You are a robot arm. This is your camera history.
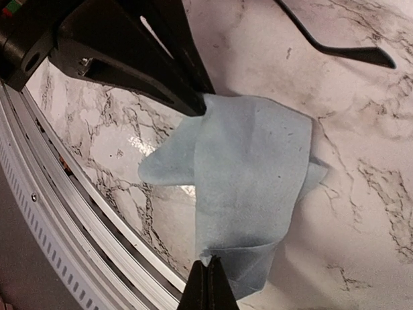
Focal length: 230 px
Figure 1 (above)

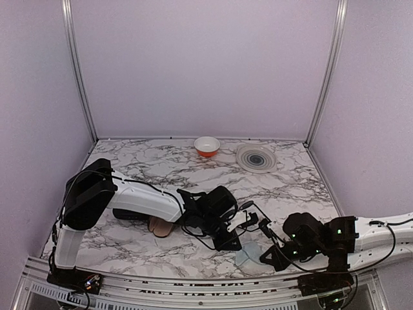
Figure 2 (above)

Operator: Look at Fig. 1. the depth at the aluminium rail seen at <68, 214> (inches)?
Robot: 7.2 in
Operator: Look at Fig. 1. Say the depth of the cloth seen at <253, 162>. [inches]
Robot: 4.1 in
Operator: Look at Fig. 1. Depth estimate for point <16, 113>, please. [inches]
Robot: 9.5 in
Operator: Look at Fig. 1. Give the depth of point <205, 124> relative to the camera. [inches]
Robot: 4.4 in
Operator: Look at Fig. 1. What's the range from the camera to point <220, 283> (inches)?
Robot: 2.9 in
